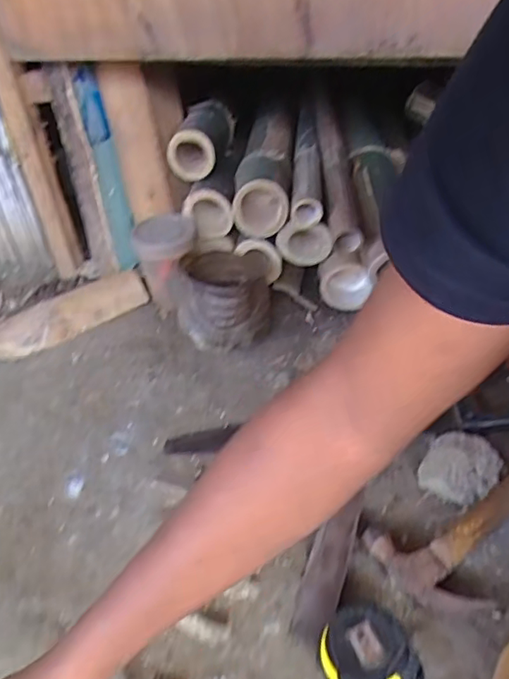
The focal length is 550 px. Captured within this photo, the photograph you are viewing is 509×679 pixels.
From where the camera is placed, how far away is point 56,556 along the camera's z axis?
62.5 cm

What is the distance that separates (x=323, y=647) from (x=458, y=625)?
0.134 meters

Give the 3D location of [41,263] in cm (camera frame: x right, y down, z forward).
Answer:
(-44.3, -15.9, 114.7)

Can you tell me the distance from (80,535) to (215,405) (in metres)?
0.247

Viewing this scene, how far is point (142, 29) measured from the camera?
698 millimetres

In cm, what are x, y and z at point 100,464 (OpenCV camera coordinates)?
(-20.2, 16.3, 72.4)

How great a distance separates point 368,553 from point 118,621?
32.9 cm

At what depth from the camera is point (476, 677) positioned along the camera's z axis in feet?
1.589

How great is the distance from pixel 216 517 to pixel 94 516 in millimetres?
382

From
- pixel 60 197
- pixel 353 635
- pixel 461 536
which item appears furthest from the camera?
pixel 60 197

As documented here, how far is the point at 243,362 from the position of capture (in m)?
0.864

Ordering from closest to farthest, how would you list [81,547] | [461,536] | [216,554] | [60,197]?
[216,554] → [461,536] → [81,547] → [60,197]

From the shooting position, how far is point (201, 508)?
343 millimetres

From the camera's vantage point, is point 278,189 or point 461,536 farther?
point 278,189

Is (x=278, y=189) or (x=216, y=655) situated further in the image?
(x=278, y=189)

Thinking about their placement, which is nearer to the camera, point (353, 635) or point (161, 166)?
point (353, 635)

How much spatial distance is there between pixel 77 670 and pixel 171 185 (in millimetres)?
825

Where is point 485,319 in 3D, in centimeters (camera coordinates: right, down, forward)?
(10.2, -0.9, 24.0)

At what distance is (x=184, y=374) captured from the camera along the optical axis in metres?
0.850

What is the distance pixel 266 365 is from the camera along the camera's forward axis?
2.811ft

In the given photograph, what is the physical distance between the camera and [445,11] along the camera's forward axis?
57.1 centimetres

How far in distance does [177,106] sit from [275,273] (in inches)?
13.18

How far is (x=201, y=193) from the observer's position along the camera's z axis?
90.6 cm
